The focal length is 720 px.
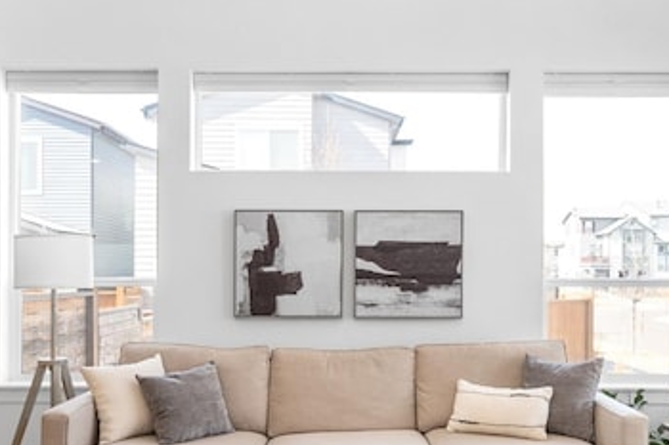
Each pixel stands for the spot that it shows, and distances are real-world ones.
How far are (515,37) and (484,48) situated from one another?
18 cm

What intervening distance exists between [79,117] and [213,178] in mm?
900

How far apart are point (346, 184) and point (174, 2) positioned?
4.58 feet

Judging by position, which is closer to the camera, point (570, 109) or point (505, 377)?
point (505, 377)

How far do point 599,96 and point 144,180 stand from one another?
105 inches

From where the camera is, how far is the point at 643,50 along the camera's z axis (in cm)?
404

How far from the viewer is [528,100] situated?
404cm

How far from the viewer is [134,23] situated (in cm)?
414

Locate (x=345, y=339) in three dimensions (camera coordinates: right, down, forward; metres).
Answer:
(0.06, 0.66, 3.98)

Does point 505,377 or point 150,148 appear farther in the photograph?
point 150,148

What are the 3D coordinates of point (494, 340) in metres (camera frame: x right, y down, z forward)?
(0.89, 0.66, 3.93)

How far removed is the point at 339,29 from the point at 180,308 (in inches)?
70.6

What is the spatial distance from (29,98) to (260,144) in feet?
4.52

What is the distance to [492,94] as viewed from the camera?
4156 mm

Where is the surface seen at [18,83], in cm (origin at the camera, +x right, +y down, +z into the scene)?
(-180, -79, 422)

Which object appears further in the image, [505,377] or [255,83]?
[255,83]

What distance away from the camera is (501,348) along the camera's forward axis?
142 inches

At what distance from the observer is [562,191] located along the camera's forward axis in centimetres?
416

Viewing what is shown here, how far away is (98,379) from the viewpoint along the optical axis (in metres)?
3.32

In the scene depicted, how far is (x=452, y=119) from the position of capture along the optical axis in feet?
13.7

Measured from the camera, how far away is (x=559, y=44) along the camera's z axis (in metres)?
4.06
